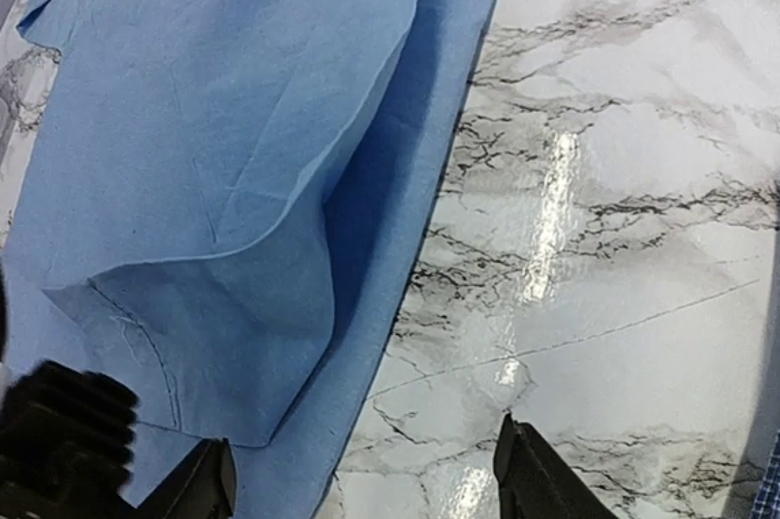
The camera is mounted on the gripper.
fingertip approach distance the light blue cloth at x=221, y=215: 0.159 m.
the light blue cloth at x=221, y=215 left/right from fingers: Left by 0.068 m.
